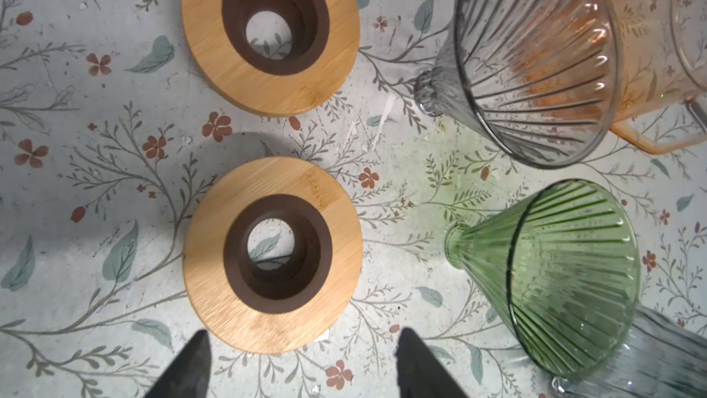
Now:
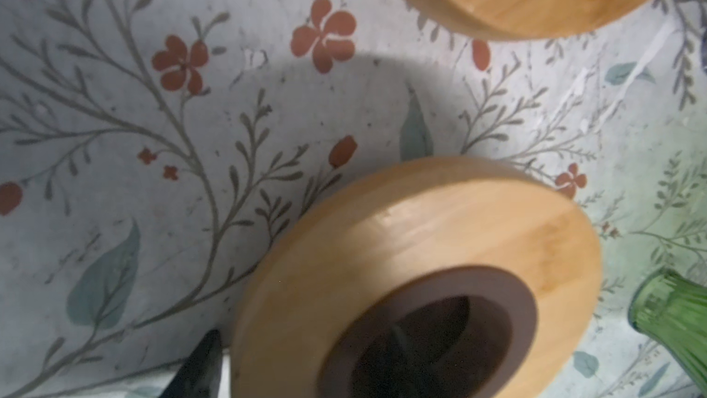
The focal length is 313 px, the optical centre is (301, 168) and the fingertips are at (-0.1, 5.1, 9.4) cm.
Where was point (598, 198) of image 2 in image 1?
[391, 185]
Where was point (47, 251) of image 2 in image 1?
[94, 239]
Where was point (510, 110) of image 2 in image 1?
[319, 146]
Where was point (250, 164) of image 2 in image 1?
[189, 186]
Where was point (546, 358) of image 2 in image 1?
[347, 250]
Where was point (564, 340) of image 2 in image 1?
[351, 239]
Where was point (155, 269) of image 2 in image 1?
[146, 246]
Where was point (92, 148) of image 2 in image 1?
[116, 187]
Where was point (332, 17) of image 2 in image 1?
[219, 119]
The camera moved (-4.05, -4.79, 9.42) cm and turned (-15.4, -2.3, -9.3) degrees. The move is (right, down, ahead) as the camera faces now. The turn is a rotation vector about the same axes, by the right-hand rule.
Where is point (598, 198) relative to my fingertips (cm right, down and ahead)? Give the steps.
Same point in image 1: (391, 185)
Lens distortion: small
Without the rotation = (391, 185) rotated by (15.4, 2.3, 9.3) degrees = (409, 116)
Parallax in x = 409 - 598 = -189 px
Pixels from centre = 409 - 301 = 108 px
Depth = (focal length × move right - pixels from centre × move ahead) / parallax = (313 × (-4.05) - 108 × 9.42) / (-189) = (-1267.65 - 1017.36) / (-189) = -2285.01 / (-189) = 12.1 cm
Right of the camera = (x - centre x) × depth / focal length = (598 - 301) × 12.1 / 313 = 11.5 cm
Down from the camera = (y - centre y) × depth / focal length = (198 - 168) × 12.1 / 313 = 1.2 cm
From the fingertips = (right, down, depth) - fingertips = (11.5, 1.2, 12.1) - (-0.1, 5.1, 9.4) = (11.6, -3.9, 2.7) cm
Would the fingertips close on that exact spot? no
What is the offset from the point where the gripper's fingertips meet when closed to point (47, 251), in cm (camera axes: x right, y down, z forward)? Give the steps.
Same point in image 1: (94, 239)
Lens distortion: small
Without the rotation = (94, 239) rotated by (15.4, 2.3, 9.3) degrees = (112, 121)
Parallax in y = 121 - 251 = -130 px
Pixels from centre = 121 - 168 = -47 px
Depth = (focal length × move down - pixels from centre × move ahead) / parallax = (313 × (-4.79) - (-47) × 9.42) / (-130) = (-1499.27 - (-442.74)) / (-130) = -1056.53 / (-130) = 8.1 cm
Right of the camera ≈ -6.6 cm
Down from the camera ≈ 2.0 cm
From the fingertips = (right, down, depth) - fingertips = (-6.6, 2.0, 8.1) - (-0.1, 5.1, 9.4) = (-6.5, -3.1, -1.3) cm
Would the fingertips close on that exact spot? no
